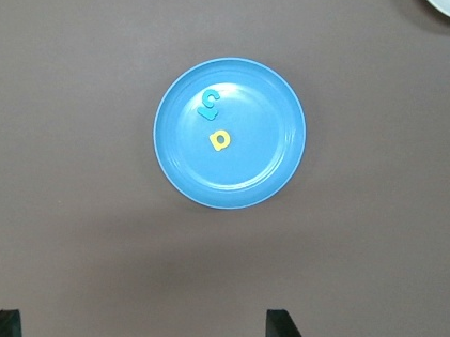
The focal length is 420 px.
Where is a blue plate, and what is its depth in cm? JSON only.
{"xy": [230, 122], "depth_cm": 55.6}
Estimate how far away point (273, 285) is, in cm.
58.9
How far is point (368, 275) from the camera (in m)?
0.581
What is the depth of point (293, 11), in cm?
54.0
